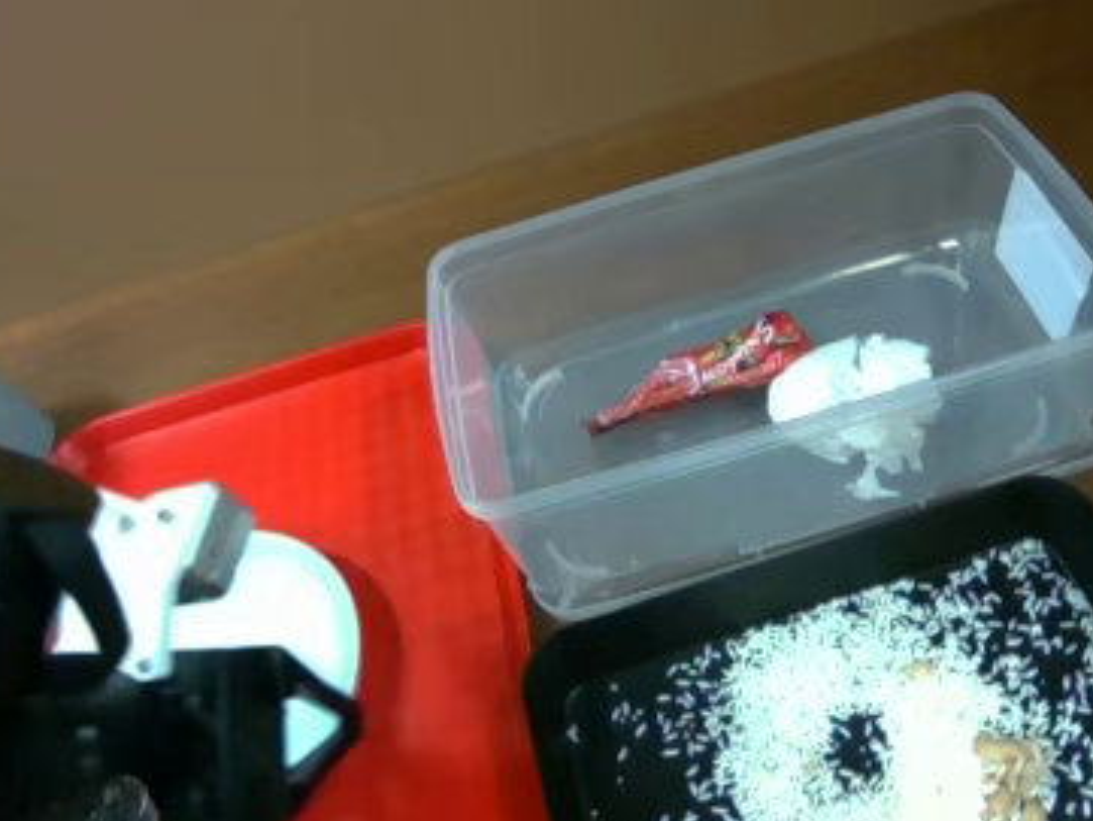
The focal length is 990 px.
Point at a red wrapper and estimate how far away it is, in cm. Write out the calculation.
Position in the image: (731, 365)
Edge pixels: (589, 427), (803, 333)
Size in the image = √((803 − 589)² + (427 − 333)²) = 234 px
True size ≈ 13.0 cm
Depth = focal length × true size / size in the image = 990 × 13.0 / 234 = 55.0 cm
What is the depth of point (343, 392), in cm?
62.3
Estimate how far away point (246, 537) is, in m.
0.382
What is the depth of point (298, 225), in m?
0.738
